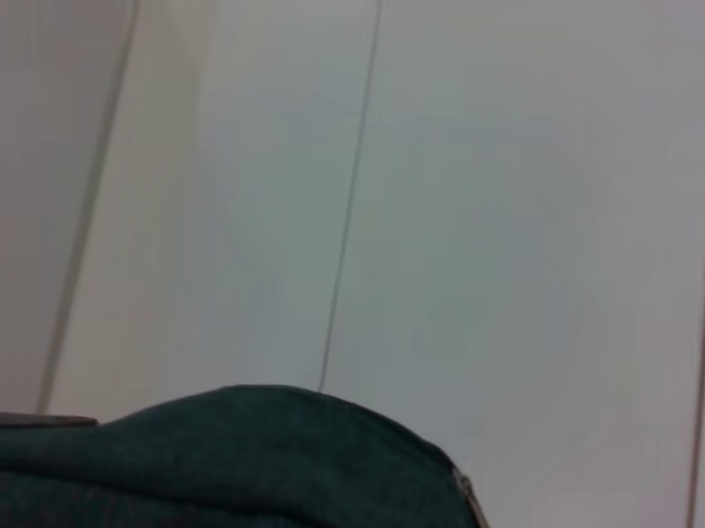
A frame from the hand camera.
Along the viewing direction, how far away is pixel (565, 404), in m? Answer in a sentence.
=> The z-distance from the camera to pixel (565, 404) is 0.499 m.
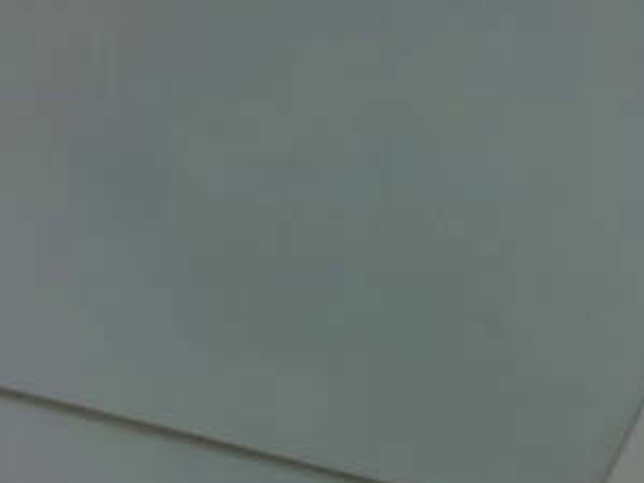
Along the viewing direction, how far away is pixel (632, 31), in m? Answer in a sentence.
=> The z-distance from the camera to pixel (632, 31) is 0.417 m.
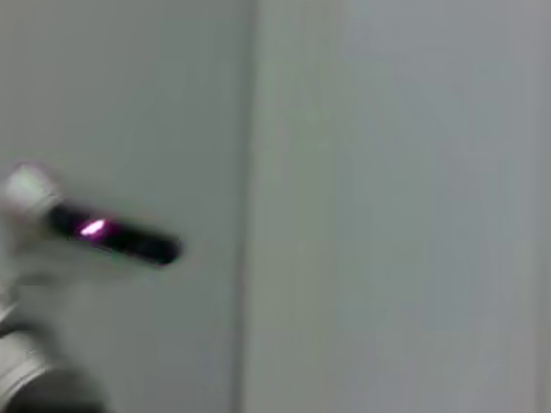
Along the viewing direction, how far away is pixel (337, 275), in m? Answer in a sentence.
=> The z-distance from the camera to pixel (337, 275) is 1.008 m.
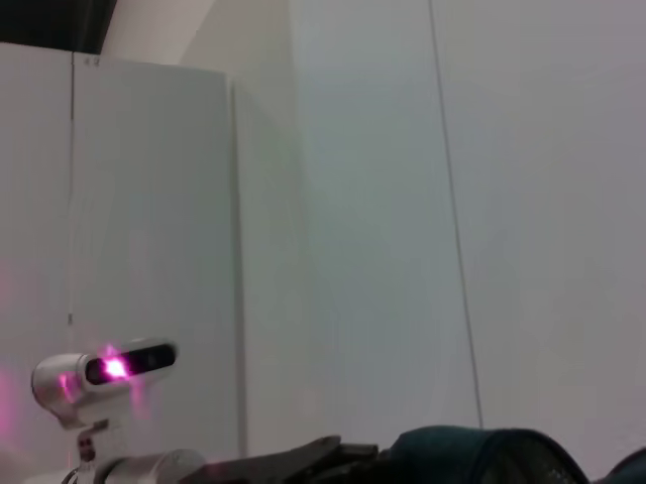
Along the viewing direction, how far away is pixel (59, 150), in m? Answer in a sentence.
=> The z-distance from the camera to pixel (59, 150) is 1.226 m.
